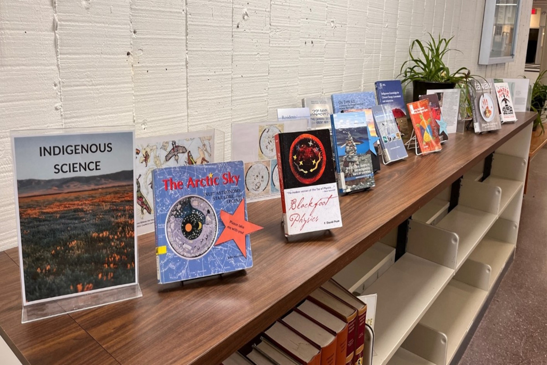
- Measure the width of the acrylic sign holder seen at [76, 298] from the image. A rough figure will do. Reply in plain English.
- Close to 20 centimeters.
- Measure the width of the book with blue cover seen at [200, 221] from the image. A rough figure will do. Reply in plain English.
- Close to 18 centimeters.
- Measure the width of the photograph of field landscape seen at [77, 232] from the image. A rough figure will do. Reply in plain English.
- Close to 22 centimeters.
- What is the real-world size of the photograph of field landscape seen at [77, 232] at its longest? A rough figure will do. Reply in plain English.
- Probably 32 centimeters.
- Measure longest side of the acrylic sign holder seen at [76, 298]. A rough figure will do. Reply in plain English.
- around 31 centimeters
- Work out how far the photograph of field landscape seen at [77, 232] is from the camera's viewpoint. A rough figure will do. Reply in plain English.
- That's 113 centimeters.
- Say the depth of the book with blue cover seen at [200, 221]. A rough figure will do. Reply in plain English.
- Approximately 123 centimeters.
